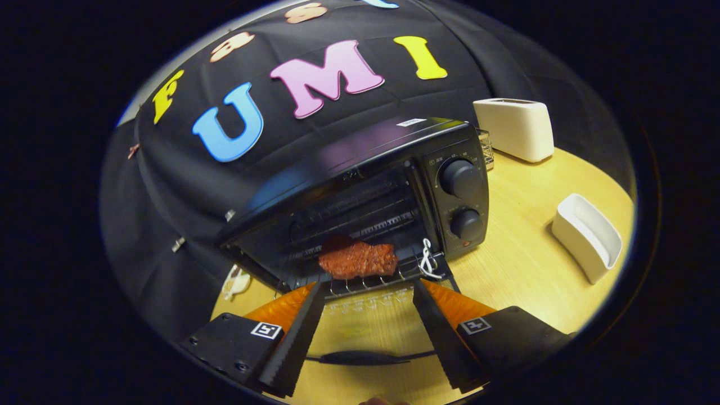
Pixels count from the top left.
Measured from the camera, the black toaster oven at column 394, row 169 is 0.146 metres away.
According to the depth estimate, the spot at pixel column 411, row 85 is 0.537 metres from the camera.
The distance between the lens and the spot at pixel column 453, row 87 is 0.548 metres.
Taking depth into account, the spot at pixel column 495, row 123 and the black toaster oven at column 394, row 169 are 0.416 metres apart.
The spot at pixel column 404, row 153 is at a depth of 0.138 metres.
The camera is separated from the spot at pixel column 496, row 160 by 0.378 metres.
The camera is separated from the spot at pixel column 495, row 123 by 0.330 metres.
